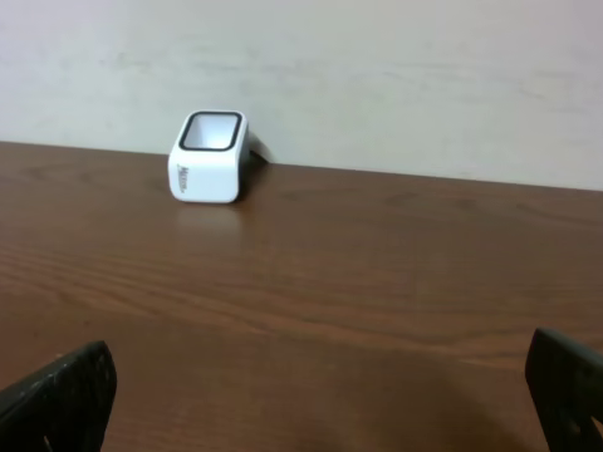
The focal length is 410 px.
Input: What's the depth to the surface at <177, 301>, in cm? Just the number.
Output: 35.5
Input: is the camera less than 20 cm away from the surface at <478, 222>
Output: No
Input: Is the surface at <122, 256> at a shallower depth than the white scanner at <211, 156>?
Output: Yes
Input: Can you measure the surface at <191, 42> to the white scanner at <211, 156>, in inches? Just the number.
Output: 7.5
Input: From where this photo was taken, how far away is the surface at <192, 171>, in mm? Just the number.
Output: 482
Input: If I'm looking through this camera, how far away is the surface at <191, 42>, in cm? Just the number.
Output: 55.3
